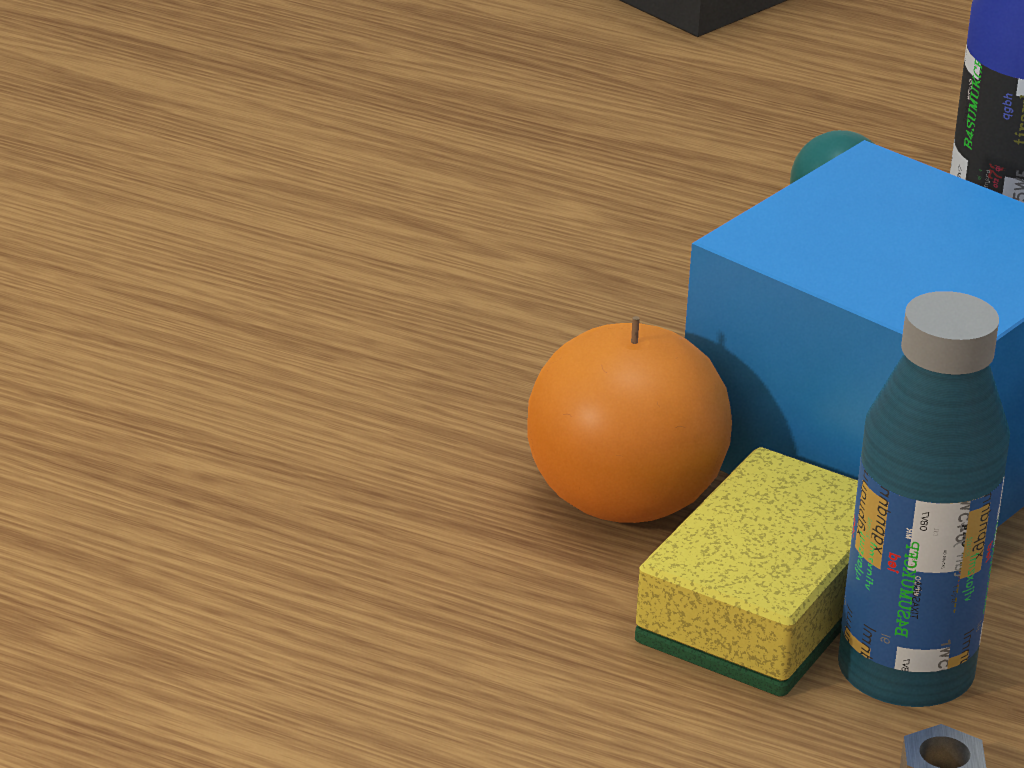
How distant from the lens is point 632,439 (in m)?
1.076

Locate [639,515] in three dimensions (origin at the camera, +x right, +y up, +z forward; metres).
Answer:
(0.046, -0.047, 1.096)

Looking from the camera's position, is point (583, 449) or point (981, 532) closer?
point (981, 532)

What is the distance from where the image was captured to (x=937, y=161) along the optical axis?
1.365 meters

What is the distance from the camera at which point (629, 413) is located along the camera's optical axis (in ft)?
3.530

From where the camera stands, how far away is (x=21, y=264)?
4.137 ft

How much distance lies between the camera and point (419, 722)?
40.04 inches

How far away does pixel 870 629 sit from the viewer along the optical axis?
1024 mm

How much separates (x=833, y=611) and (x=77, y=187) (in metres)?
0.433

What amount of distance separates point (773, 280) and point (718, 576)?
4.70 inches

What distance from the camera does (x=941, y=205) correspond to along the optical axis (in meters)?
1.141

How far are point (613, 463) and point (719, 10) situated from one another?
44.2 cm

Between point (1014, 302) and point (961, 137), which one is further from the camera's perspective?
point (961, 137)

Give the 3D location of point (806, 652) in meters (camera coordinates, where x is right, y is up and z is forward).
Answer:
(0.100, -0.092, 1.039)

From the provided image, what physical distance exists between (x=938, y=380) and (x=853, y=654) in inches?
4.46

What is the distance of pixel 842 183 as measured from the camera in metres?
1.152

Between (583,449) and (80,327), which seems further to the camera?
(80,327)

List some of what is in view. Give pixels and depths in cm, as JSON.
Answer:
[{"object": "bottle", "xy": [927, 509], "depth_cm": 99.0}]
